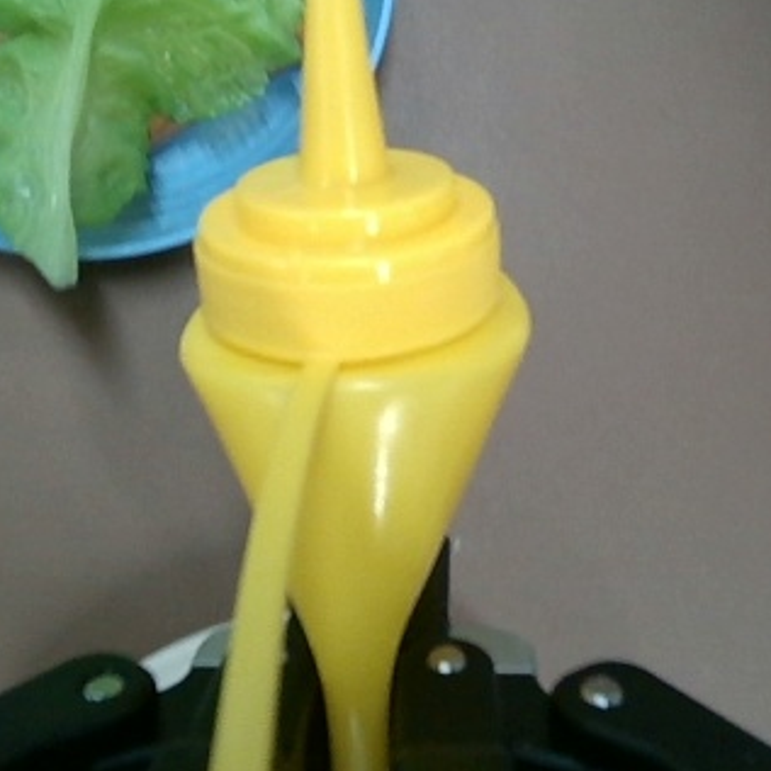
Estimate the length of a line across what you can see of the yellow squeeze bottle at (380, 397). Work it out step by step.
Actual size ~ 4.1 cm
Endpoints: (182, 340), (488, 428)
Size in pixels = sqrt((488 - 182)**2 + (428 - 340)**2) = 318 px
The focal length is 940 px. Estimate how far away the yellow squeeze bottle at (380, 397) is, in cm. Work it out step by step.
Depth = focal length * actual size / size in pixels = 940 * 4.1 / 318 = 12.1 cm
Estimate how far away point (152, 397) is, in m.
0.315
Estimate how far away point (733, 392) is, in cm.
34.1
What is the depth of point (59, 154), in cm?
25.7
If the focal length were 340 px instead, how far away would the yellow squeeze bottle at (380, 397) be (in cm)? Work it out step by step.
Depth = focal length * actual size / size in pixels = 340 * 4.1 / 318 = 4.4 cm
